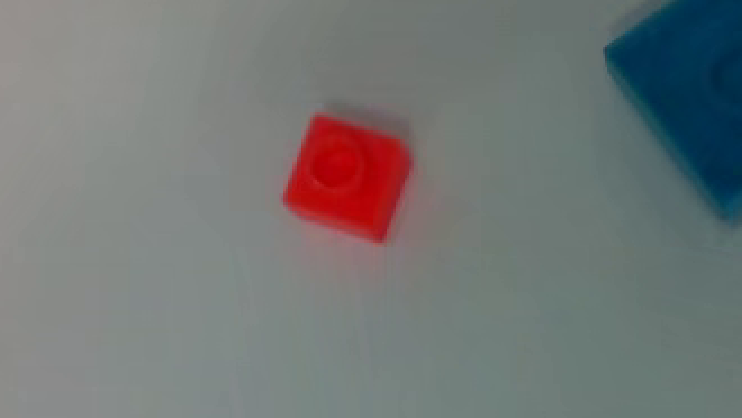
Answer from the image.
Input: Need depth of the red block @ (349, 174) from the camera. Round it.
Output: About 0.22 m.
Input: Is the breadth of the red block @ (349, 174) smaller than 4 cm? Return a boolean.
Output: True
